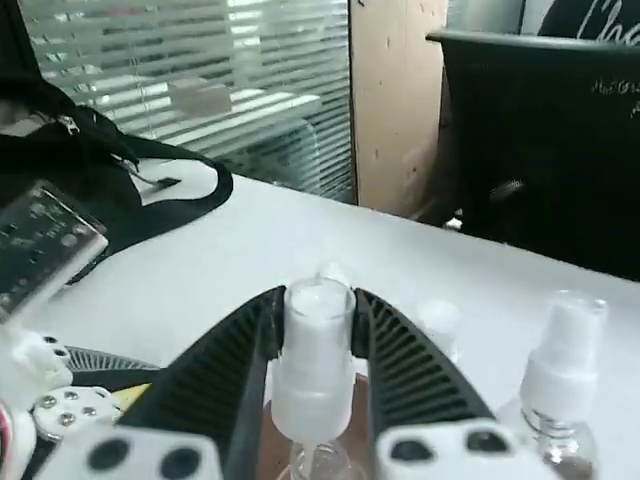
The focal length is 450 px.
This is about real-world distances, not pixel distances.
Operator: Give an estimate of the distance between pixel x=414, y=169 and pixel x=319, y=95. Answer in a sentence.
Robot: That's roughly 450 millimetres.
Operator: please estimate depth for pixel x=414, y=169
Answer in a sentence.
Robot: I'd say 1381 millimetres.
Operator: Need to know the nearer one: pixel x=302, y=88 or pixel x=334, y=272. Tell me briefly.
Robot: Pixel x=334, y=272, it seems.
